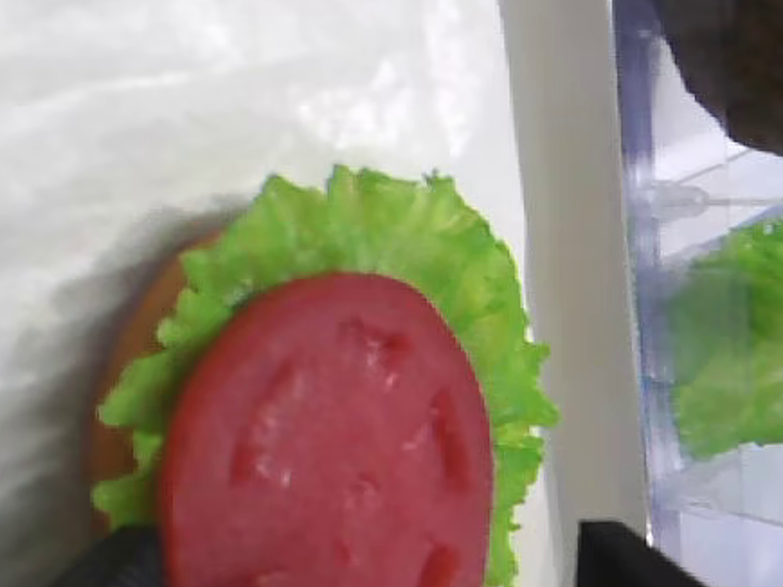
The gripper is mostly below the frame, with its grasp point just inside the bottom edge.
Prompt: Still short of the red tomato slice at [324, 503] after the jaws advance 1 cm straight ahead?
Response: Yes.

